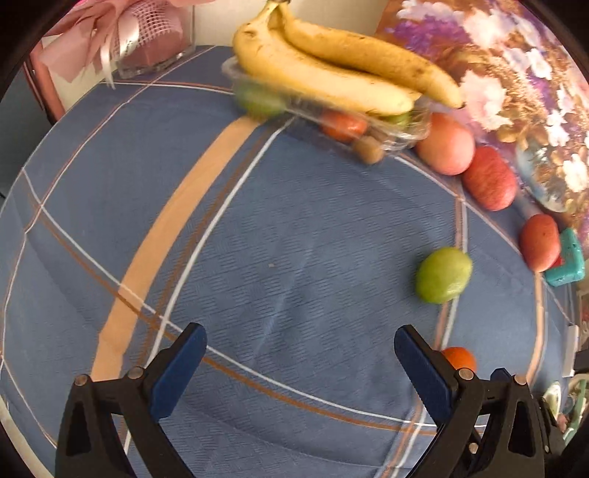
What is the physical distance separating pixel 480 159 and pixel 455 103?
8.2 cm

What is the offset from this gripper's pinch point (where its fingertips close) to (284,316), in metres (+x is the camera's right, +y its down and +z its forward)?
(-0.008, 0.002, 0.006)

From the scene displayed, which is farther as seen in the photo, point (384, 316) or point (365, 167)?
point (365, 167)

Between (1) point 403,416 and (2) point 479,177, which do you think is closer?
(1) point 403,416

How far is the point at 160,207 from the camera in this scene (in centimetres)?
14.6

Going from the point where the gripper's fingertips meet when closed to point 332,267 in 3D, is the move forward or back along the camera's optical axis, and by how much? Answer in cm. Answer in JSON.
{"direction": "forward", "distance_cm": 2.1}

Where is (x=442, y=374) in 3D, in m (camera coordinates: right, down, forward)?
(0.053, 0.043, 0.063)

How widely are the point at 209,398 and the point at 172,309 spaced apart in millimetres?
61

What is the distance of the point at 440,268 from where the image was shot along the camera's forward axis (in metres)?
0.134

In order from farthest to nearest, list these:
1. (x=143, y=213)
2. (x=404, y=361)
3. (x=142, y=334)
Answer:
(x=143, y=213)
(x=142, y=334)
(x=404, y=361)

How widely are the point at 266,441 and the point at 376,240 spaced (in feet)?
0.533

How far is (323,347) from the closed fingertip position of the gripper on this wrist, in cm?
2.7

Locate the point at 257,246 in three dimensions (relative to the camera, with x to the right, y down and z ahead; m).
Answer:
(-0.026, -0.007, 0.148)

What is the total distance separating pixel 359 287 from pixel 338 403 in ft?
0.265

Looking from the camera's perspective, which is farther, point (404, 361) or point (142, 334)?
point (142, 334)

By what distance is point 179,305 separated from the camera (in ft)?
0.420

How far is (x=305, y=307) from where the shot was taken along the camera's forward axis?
0.461ft

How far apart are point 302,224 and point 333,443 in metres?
0.157

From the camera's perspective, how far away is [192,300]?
0.131 metres

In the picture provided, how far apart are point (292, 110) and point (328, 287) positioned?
0.484 ft

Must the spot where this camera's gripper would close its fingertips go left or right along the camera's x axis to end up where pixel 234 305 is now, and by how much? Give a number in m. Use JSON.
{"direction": "left", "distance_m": 0.039}

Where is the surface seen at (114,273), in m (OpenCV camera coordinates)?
(-0.134, 0.011, 0.125)

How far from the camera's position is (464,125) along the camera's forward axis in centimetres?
19.0

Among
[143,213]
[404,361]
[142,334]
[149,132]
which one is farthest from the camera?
[149,132]

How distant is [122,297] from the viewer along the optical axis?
121 mm

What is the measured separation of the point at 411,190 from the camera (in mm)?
185

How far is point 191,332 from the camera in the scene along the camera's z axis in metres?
0.088
